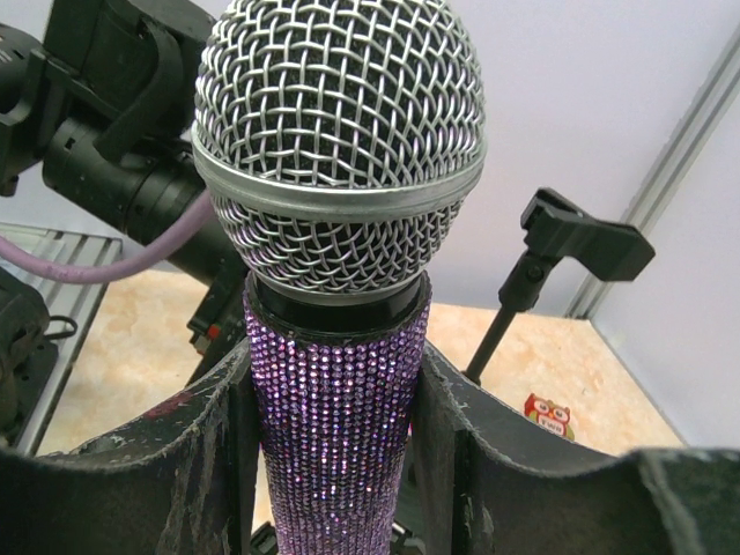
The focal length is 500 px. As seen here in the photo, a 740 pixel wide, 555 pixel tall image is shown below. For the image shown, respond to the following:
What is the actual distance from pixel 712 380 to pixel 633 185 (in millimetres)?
289

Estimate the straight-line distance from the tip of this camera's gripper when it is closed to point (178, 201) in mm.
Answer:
147

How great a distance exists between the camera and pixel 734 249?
0.633 metres

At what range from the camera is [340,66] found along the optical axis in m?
0.069

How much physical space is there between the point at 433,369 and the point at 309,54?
7.4 centimetres

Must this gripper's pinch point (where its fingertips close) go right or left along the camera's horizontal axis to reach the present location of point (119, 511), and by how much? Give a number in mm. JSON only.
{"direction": "left", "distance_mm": 16}

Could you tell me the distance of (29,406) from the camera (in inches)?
16.50

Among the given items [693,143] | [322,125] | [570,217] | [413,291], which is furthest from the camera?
[693,143]

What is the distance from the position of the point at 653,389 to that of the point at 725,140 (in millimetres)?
346

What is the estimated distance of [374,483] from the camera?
12.4cm

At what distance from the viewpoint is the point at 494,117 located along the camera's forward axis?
64.8 cm

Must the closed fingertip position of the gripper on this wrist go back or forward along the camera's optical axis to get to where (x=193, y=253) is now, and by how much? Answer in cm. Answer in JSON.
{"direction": "forward", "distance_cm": 10.6}

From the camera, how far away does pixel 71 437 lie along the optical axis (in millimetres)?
418

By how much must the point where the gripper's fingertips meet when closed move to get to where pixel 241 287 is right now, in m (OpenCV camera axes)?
(-0.056, -0.017, 0.103)

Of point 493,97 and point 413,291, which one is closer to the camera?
point 413,291

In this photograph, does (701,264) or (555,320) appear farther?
(555,320)

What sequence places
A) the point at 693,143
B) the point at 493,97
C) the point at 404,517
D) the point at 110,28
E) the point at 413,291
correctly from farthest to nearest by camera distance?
the point at 693,143 → the point at 493,97 → the point at 404,517 → the point at 110,28 → the point at 413,291

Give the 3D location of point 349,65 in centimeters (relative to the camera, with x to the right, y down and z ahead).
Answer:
(-0.3, -2.9, 6.9)

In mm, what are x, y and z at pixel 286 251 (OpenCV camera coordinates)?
(-14, -4, 81)

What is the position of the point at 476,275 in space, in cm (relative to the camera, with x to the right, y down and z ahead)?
(16.8, -0.3, 79.6)

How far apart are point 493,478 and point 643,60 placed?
28.46 inches

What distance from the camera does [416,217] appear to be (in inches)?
3.10

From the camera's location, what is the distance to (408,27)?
0.071 m

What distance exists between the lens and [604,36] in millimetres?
610

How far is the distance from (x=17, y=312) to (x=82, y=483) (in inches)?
14.85

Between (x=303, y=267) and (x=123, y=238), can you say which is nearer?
(x=303, y=267)

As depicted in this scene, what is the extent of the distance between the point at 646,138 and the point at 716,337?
0.280 meters
